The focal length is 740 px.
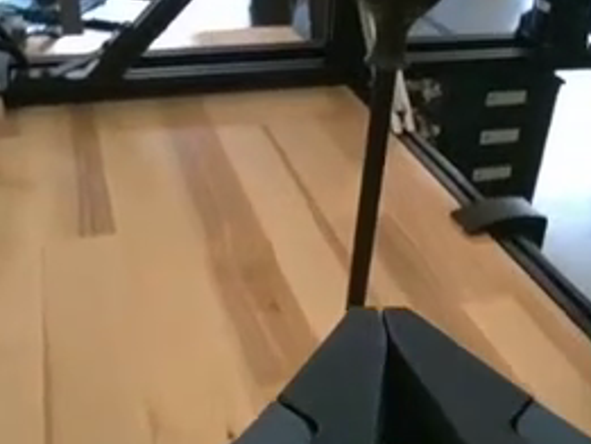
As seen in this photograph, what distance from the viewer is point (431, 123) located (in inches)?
30.35

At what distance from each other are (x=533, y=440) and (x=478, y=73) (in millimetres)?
732

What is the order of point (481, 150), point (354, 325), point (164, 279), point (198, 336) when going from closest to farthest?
point (354, 325), point (198, 336), point (164, 279), point (481, 150)

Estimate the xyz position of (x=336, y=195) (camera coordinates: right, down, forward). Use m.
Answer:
(0.030, -0.019, 0.536)

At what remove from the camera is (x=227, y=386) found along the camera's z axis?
36.6 centimetres

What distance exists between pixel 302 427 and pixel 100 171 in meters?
0.509

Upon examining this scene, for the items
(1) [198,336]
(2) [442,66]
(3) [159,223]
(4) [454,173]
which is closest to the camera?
(1) [198,336]

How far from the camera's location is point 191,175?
0.555m

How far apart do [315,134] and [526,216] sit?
0.664 ft

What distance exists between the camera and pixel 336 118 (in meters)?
0.657

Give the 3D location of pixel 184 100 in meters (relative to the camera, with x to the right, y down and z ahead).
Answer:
(-0.102, -0.112, 0.679)

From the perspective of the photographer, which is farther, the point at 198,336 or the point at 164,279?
the point at 164,279

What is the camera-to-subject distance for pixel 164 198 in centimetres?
52.3

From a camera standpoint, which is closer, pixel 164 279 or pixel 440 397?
pixel 440 397

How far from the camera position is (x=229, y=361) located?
0.381 meters

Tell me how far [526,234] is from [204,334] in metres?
0.237

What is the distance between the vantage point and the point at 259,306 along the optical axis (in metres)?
0.421

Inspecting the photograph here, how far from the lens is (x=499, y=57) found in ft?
2.477

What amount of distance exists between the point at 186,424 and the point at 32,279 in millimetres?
151

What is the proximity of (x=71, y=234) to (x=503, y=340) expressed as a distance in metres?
0.276

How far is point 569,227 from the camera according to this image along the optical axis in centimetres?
215.0

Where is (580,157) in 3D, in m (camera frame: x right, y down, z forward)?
(1.019, -0.230, 2.580)
